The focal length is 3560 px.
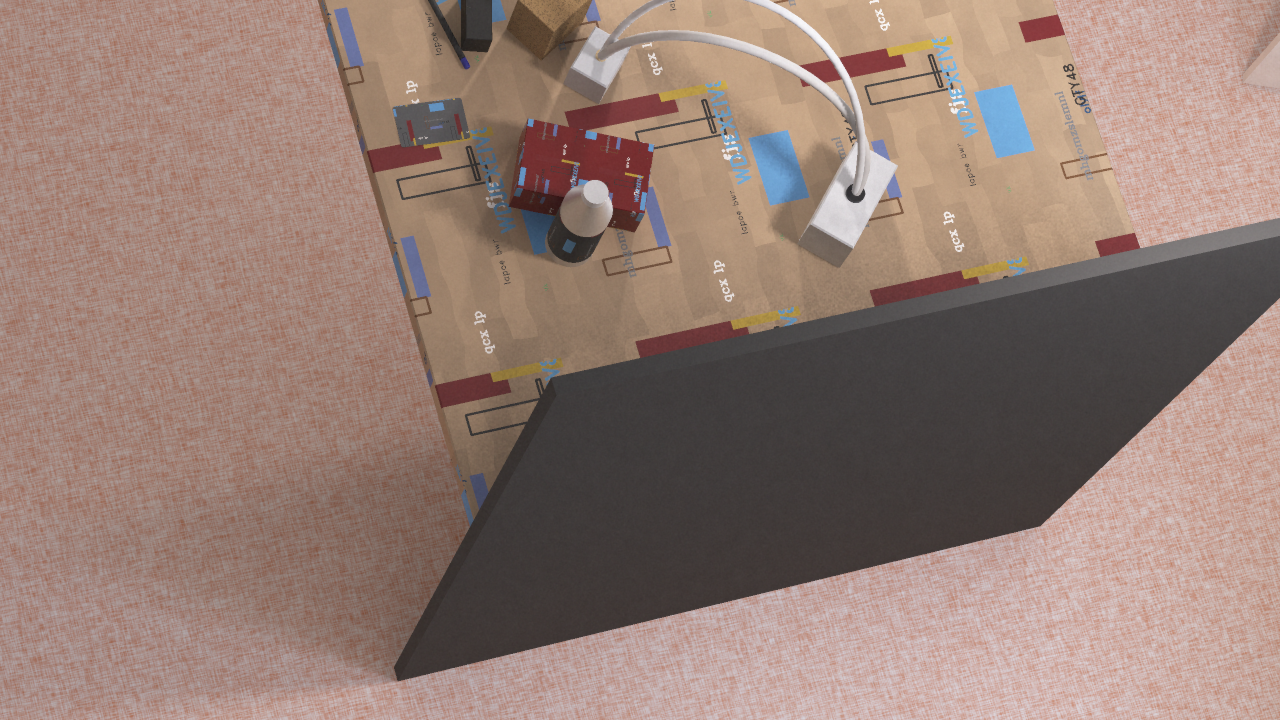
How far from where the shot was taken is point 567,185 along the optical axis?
424.9 cm

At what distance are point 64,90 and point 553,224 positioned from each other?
0.98 meters

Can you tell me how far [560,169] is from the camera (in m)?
4.25

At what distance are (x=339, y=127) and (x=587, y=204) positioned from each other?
35.78 inches

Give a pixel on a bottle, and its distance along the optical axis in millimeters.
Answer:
(579, 224), 4167 millimeters

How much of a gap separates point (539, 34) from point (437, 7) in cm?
13.5

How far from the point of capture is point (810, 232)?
430.7 centimetres

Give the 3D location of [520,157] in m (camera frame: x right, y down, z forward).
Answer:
(-0.143, -0.242, 4.264)

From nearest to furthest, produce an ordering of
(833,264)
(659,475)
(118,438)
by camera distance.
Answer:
(659,475), (833,264), (118,438)

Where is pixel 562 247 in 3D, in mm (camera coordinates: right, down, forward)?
(-92, -134, 4234)

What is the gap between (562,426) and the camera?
3759 mm

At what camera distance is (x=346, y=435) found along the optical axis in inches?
189.50

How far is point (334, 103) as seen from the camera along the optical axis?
4.97 metres

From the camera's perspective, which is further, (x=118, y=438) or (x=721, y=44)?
(x=118, y=438)

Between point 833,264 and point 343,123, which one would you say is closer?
point 833,264

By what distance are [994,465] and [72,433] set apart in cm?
122.3

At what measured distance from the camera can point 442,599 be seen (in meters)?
4.35

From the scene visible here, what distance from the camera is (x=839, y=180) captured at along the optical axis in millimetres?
4314
